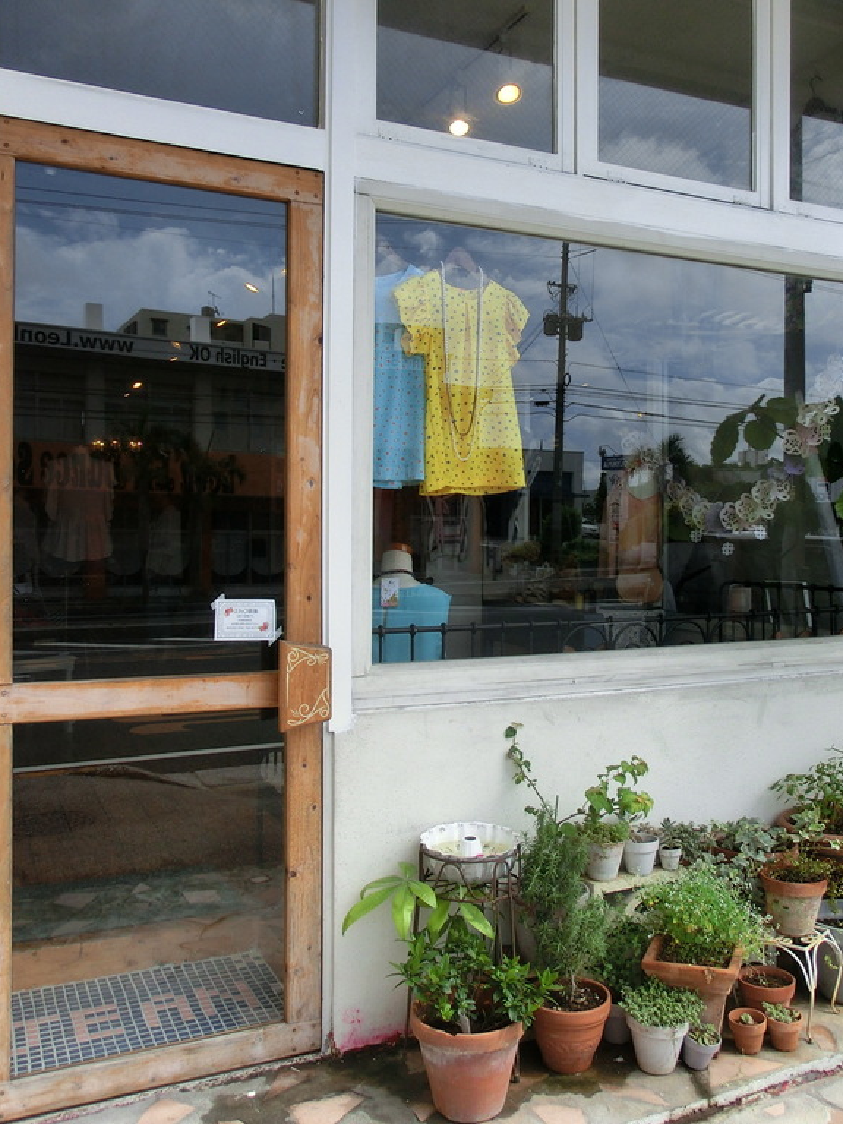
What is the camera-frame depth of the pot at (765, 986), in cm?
270.4
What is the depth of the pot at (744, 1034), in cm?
258.3
